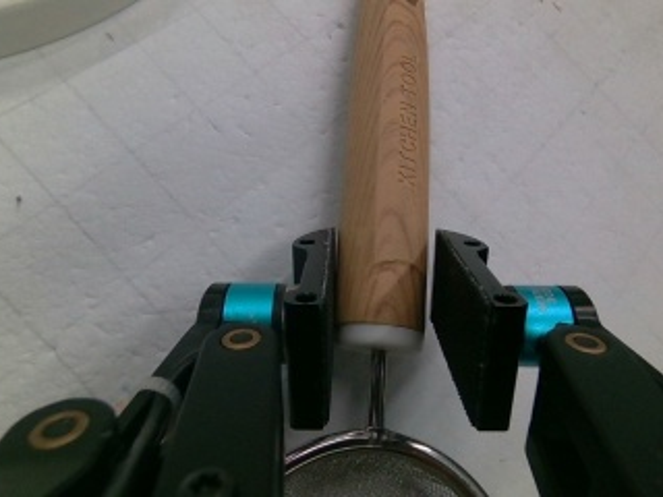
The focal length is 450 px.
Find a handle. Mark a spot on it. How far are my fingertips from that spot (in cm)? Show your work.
Where the fingertips would meet: pixel (380, 278), depth ≈ 11.4 cm
Handle: pixel (382, 232), depth ≈ 8.7 cm
Forward = object depth − fingertip depth = 8.7 − 11.4 = -2.7 cm
Right of the fingertips ≈ -0.2 cm
Down from the fingertips ≈ -1.0 cm
Distance = √(forward² + right² + down²) = √((-2.7)² + (-0.2)² + (-1.0)²) = 2.9 cm
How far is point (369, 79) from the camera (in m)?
0.10
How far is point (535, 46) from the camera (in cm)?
15.6
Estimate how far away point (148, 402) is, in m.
0.06
